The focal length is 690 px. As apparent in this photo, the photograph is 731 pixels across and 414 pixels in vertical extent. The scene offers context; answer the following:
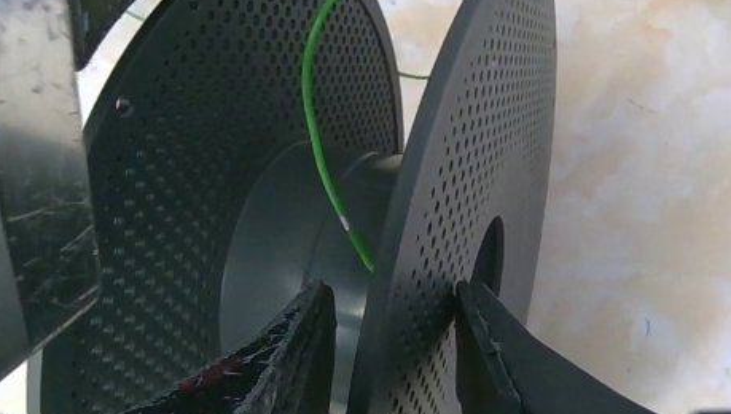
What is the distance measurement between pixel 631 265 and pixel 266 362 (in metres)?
0.224

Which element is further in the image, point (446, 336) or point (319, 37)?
point (319, 37)

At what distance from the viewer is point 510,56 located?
0.151m

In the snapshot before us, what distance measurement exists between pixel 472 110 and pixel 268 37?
7.5 centimetres

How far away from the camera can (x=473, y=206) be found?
15.0cm

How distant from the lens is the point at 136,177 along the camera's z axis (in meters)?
0.161

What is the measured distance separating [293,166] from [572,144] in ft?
0.494

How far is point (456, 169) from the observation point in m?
0.134

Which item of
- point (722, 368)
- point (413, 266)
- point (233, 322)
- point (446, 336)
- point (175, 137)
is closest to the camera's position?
point (413, 266)

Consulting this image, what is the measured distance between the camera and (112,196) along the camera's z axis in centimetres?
15.7

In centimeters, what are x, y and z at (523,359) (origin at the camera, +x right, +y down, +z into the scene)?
(2.3, 2.2, 9.8)

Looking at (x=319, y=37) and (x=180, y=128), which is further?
(x=319, y=37)

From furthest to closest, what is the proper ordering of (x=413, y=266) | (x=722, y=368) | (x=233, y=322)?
(x=722, y=368), (x=233, y=322), (x=413, y=266)

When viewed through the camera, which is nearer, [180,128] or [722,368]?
[180,128]

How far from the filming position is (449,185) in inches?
5.20

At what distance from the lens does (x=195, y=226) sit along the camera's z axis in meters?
0.180

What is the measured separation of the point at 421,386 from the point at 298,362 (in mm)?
40

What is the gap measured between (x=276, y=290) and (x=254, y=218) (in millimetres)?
21

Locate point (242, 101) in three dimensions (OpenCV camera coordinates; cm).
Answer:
(-3.2, -2.8, 18.3)

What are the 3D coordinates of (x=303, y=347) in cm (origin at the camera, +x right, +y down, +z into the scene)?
(-1.0, 2.2, 10.9)

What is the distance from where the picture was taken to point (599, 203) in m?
0.291

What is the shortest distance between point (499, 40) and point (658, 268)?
6.99 inches

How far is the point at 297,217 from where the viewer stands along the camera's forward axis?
19.1cm
